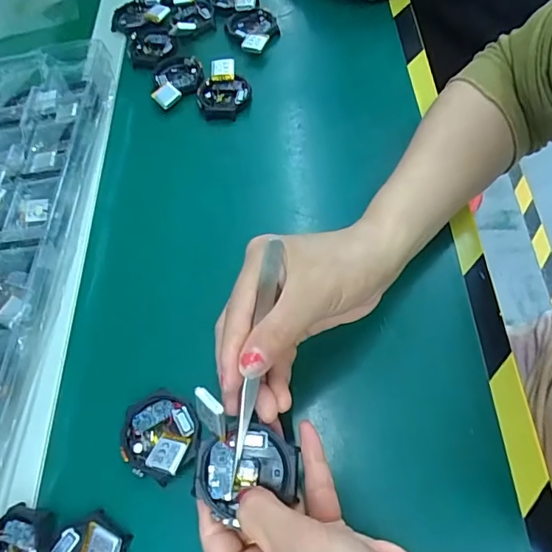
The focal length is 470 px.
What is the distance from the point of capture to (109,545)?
0.250 metres

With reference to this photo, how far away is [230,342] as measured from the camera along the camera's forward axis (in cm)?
23.5

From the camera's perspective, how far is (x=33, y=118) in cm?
42.7

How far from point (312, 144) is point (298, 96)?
5.8 cm

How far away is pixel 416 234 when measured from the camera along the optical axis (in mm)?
283

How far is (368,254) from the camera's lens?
25.8 centimetres

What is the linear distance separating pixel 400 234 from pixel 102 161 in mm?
293

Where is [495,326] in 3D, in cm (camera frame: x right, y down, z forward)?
(14.4, 3.3, 31.4)

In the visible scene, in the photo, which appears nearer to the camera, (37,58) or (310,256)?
(310,256)

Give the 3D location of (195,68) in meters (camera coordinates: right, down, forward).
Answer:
(-0.079, -0.202, 0.458)

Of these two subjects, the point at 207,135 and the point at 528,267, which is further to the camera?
the point at 528,267

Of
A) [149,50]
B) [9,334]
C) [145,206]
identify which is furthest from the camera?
[149,50]

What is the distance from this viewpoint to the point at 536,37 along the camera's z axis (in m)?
0.313

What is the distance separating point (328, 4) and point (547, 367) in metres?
0.422

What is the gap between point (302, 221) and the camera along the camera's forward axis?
0.375 metres

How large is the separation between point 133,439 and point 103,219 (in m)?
0.215

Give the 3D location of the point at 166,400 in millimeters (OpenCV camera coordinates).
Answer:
(-71, 81, 298)

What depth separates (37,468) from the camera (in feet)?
0.966

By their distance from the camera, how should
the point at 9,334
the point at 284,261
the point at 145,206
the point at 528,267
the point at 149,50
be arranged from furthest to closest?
the point at 528,267 → the point at 149,50 → the point at 145,206 → the point at 9,334 → the point at 284,261

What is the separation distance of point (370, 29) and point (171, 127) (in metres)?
0.232

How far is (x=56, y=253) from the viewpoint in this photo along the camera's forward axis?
0.367 m

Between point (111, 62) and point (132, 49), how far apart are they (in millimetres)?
35
